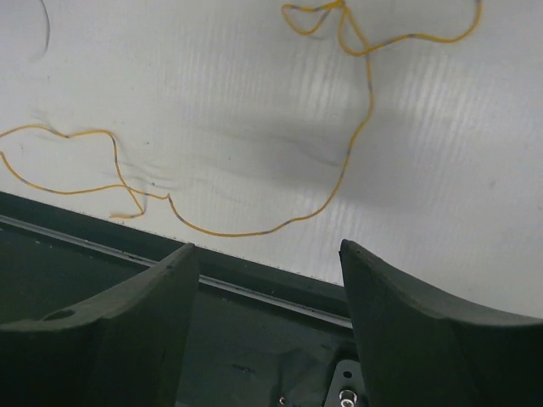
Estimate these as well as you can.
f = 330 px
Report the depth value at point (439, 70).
16.7 cm
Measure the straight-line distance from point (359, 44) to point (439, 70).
4.3 cm
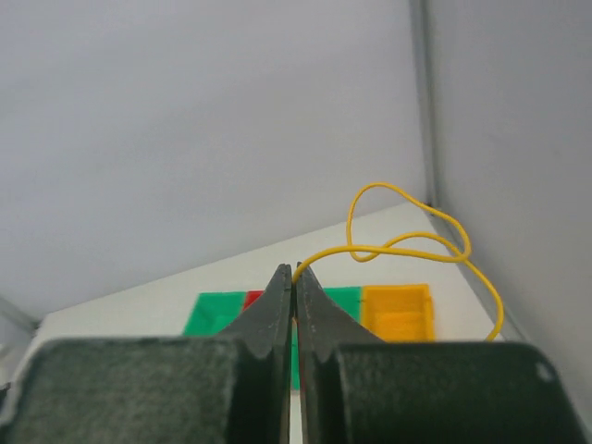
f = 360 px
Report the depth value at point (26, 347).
102.4 cm
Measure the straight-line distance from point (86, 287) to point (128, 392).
112.6 cm
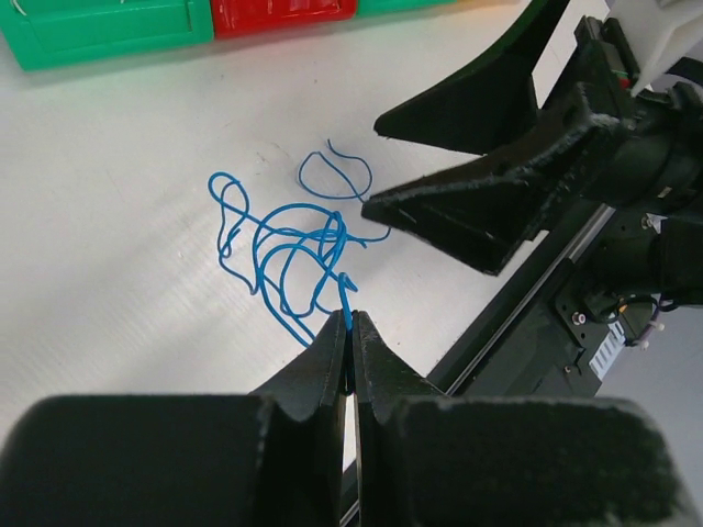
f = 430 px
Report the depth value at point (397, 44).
40.2 cm
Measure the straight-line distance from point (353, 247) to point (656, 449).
33.6 cm
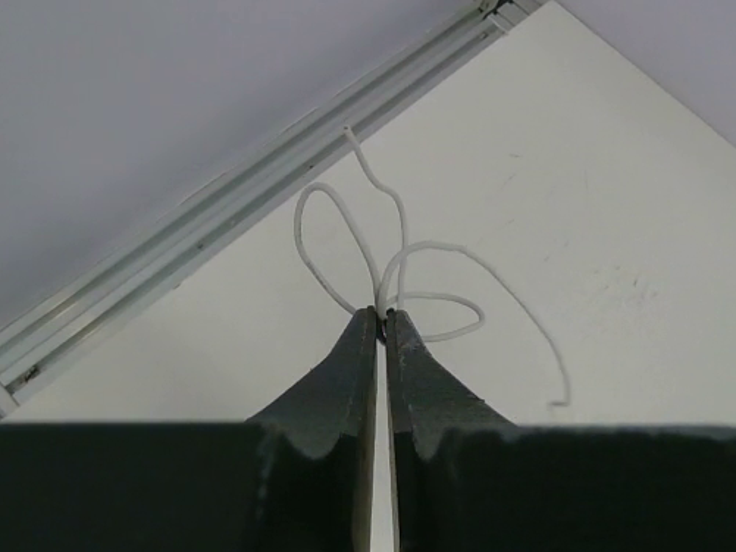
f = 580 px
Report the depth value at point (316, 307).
45.1 cm
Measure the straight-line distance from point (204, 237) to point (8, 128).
18.4 cm
